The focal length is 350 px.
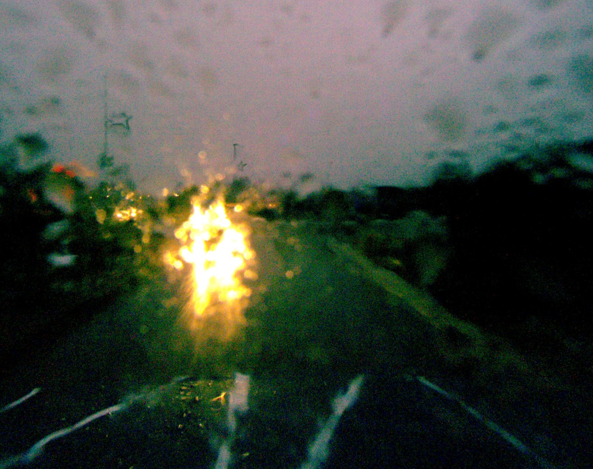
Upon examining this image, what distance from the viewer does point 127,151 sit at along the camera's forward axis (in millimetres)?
13234

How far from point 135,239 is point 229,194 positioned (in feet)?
143

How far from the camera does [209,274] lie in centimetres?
771

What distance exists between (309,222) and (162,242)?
382 inches

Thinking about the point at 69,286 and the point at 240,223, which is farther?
the point at 240,223

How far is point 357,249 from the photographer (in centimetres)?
1064

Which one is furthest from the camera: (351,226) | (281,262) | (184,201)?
(184,201)

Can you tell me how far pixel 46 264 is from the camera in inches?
322

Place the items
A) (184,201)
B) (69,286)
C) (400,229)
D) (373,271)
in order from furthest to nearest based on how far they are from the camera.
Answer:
1. (184,201)
2. (400,229)
3. (373,271)
4. (69,286)

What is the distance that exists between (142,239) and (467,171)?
12.3m

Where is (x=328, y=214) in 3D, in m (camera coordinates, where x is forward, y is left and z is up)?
(22.81, -1.88, 1.31)

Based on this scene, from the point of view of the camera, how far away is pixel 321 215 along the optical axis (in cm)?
2303

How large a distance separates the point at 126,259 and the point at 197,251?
7167 mm

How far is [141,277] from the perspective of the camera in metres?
6.77

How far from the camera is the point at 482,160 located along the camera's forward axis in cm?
462

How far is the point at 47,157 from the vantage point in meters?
11.7

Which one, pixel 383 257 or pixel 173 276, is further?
pixel 383 257

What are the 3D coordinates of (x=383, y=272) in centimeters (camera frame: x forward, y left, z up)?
(748, -170, -74)

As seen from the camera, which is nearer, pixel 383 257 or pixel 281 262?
pixel 383 257

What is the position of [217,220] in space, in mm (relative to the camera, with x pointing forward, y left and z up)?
(16295, 3860, 649)

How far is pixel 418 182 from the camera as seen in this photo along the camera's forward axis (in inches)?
1572

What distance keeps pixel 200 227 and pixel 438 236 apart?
12.9m

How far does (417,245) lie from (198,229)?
10.5m
